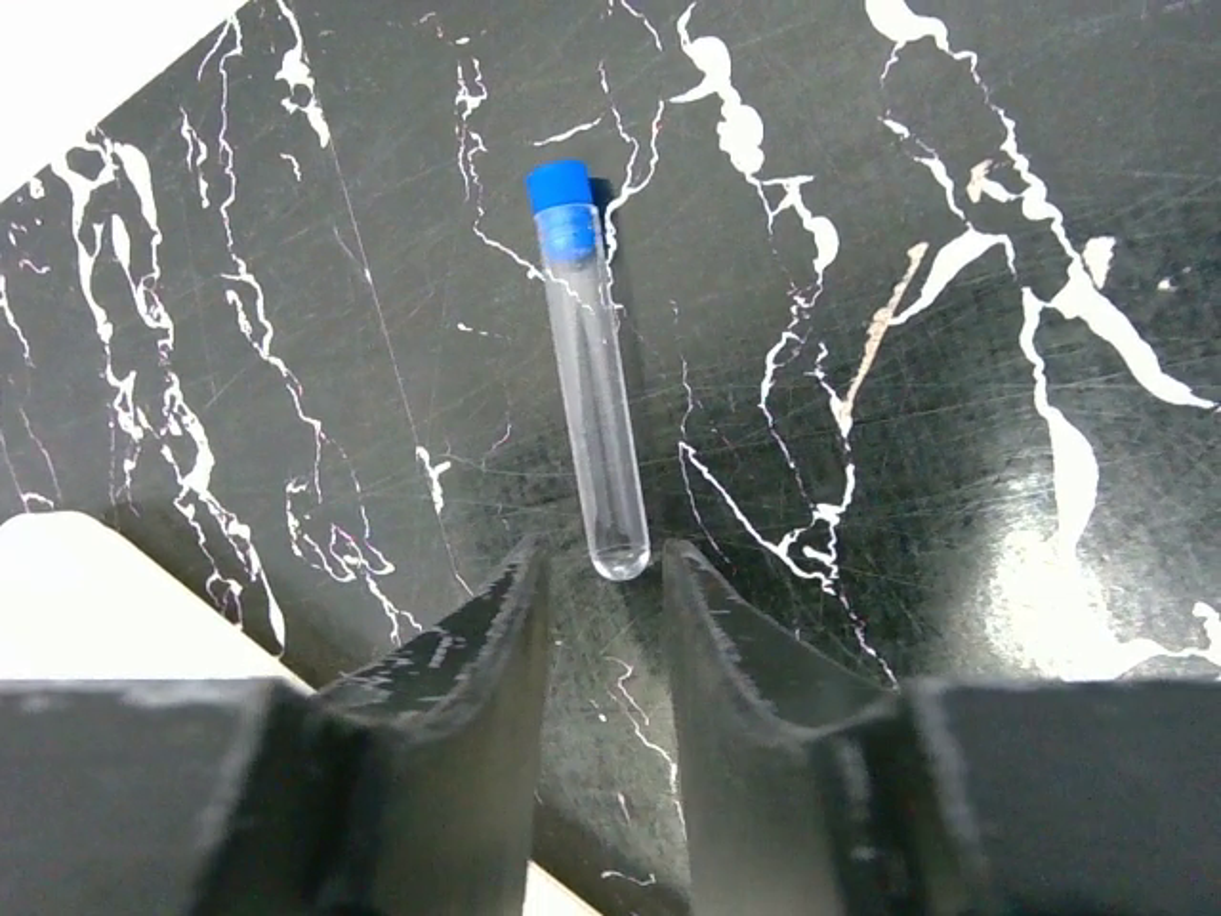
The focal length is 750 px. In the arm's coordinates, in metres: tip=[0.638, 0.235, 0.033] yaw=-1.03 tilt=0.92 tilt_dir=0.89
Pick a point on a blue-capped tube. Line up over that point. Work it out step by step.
Blue-capped tube: pixel (582, 323)
Going straight down, the gripper lands at: (625, 557)
Gap right in the image ≈ -0.008 m
Gap up in the image ≈ 0.048 m
Image right, in the arm's axes = (cos(yaw), sin(yaw)) = (cos(-1.03), sin(-1.03)) = (0.515, -0.857)
Image up, in the arm's axes = (-sin(yaw), cos(yaw)) = (0.857, 0.515)
Move = gap right * image right + gap up * image up = -0.008 * (0.515, -0.857) + 0.048 * (0.857, 0.515) = (0.037, 0.032) m
Goal = tip + move = (0.638, 0.235) + (0.037, 0.032) = (0.675, 0.267) m
Distance to move = sqrt(0.037^2 + 0.032^2) = 0.049 m
Lined up before the move (within 0.02 m)? 0.049 >= 0.02, so no
